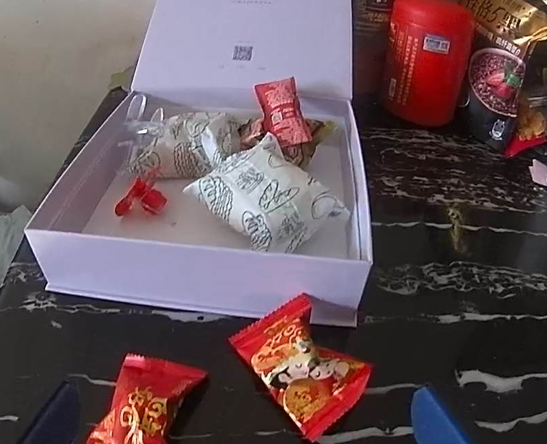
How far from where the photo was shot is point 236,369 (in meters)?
0.24

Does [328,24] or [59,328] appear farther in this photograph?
[328,24]

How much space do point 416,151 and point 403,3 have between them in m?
0.17

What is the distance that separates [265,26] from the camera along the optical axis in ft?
1.38

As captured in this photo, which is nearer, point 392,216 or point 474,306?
point 474,306

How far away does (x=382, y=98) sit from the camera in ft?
1.66

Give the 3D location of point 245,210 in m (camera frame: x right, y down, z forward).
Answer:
(-0.019, -0.008, 0.286)

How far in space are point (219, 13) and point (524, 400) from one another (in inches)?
18.17

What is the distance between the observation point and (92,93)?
0.67 m

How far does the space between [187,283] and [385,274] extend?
147mm

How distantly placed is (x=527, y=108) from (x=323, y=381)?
0.46m

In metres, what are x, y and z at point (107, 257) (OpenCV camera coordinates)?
(-0.104, 0.021, 0.249)

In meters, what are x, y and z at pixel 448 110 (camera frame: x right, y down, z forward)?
(0.217, -0.141, 0.478)

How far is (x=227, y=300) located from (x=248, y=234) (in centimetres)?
5.1

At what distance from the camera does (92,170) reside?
333 mm

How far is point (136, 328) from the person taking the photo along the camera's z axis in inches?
10.25

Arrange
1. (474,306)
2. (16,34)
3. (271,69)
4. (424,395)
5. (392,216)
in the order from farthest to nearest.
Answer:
1. (16,34)
2. (271,69)
3. (392,216)
4. (474,306)
5. (424,395)

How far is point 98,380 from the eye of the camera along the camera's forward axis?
0.751ft

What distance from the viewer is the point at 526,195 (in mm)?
400

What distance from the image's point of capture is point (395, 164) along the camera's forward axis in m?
0.42

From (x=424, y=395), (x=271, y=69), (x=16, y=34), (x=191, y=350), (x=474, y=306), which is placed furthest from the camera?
(x=16, y=34)

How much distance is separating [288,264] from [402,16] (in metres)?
0.35

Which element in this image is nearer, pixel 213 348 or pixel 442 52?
pixel 213 348
